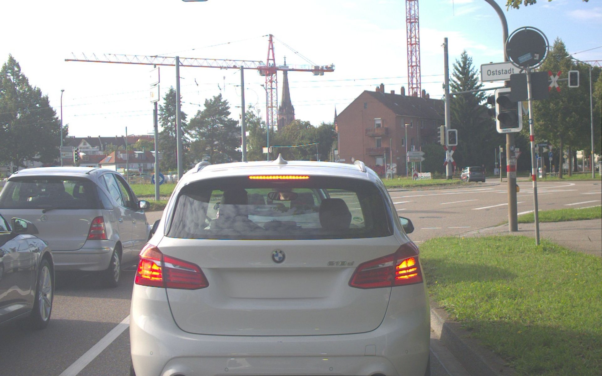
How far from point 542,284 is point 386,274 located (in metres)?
6.48

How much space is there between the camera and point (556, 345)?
7.91 meters

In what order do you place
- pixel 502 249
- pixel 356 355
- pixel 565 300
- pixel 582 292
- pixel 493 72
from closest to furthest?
pixel 356 355 → pixel 565 300 → pixel 582 292 → pixel 502 249 → pixel 493 72

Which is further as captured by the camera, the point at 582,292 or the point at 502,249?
the point at 502,249

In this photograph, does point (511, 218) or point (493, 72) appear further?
point (511, 218)

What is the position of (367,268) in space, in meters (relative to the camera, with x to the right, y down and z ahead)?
(0.37, 0.46, 5.87)

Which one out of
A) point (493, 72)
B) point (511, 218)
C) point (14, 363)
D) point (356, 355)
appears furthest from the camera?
point (511, 218)

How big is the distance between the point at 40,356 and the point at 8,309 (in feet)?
4.88

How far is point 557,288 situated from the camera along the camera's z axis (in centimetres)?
1168

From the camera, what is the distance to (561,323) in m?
9.06

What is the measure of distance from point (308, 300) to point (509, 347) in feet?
8.96

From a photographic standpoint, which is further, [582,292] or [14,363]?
[582,292]

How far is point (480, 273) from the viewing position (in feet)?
42.9

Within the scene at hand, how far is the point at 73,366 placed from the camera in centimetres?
836

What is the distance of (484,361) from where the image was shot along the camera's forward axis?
7.83 m

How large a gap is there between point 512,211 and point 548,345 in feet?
82.7

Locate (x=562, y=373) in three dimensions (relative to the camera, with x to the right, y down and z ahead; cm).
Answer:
(173, 124, 707)

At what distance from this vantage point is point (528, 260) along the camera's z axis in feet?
49.1

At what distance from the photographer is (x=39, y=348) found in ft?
30.2

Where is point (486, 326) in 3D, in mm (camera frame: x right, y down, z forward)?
(1619, 1224, 9286)

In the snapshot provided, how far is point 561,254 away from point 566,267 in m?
2.41

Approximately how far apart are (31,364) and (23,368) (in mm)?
248

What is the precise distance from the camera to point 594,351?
7788 millimetres
